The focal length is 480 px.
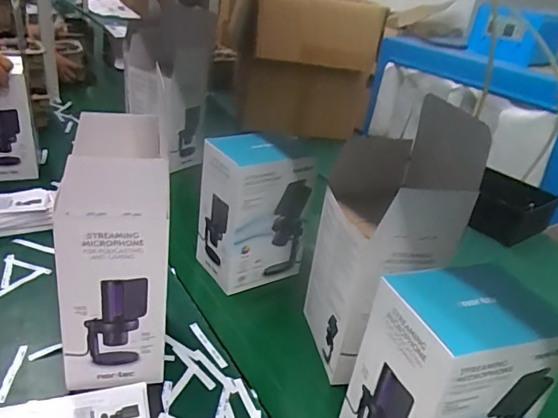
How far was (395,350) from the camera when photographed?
1.559 feet

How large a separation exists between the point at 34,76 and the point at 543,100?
1413 millimetres

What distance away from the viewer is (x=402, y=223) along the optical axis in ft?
1.79

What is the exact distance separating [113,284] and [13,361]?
21.9 cm

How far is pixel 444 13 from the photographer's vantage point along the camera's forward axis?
2.06 meters

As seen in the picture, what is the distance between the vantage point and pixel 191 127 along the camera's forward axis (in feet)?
3.87

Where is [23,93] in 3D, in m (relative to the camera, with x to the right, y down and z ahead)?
(-0.510, -0.230, 0.929)

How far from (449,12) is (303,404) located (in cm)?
186.2

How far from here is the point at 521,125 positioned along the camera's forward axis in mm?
1454

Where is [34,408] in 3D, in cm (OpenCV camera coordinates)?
(-28.2, 22.9, 53.5)

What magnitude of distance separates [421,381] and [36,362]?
47.3 centimetres

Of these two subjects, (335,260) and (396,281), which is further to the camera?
(335,260)

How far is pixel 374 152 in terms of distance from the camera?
661 mm

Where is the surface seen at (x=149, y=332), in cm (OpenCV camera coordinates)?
(-15.4, 14.7, 55.8)

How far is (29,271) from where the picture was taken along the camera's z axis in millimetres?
753

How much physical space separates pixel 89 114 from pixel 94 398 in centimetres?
34.2

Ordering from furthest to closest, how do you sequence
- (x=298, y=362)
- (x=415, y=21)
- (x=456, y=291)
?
(x=415, y=21), (x=298, y=362), (x=456, y=291)

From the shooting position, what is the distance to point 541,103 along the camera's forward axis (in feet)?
4.86

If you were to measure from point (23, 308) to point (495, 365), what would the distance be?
610 mm

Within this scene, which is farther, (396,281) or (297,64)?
(297,64)

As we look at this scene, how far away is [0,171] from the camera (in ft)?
3.22

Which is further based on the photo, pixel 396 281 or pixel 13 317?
pixel 13 317

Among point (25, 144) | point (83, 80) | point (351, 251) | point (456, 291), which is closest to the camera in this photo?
point (456, 291)
